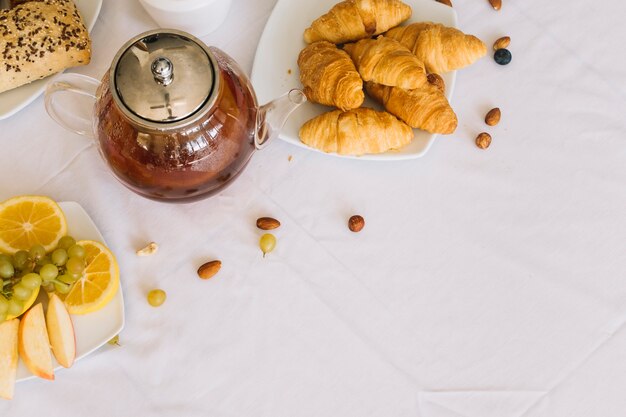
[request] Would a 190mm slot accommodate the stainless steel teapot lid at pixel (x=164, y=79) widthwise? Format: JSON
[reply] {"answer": true}
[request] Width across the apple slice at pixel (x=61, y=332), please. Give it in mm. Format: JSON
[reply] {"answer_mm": 22}
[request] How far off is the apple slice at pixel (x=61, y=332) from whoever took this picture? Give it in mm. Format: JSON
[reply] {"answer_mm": 841}
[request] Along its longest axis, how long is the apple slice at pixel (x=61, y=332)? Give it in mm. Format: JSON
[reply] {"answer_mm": 65}
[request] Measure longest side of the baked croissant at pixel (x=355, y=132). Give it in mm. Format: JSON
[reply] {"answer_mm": 102}
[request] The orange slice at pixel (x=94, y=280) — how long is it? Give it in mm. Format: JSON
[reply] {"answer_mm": 62}
